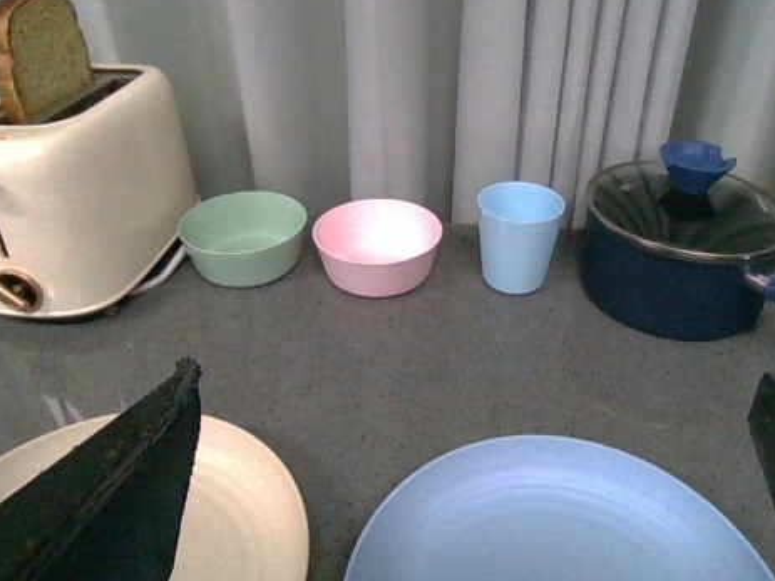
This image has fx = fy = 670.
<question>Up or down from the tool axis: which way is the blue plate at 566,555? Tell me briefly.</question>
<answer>You'd move down.</answer>
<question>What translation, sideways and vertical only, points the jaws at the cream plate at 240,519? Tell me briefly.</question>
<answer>Approximately 11.1 centimetres left and 26.4 centimetres down.</answer>
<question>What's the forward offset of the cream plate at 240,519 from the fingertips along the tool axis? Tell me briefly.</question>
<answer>I'd say 17.8 centimetres.</answer>
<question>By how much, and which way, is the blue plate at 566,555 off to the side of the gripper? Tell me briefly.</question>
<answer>I'd say 7.7 centimetres right.</answer>
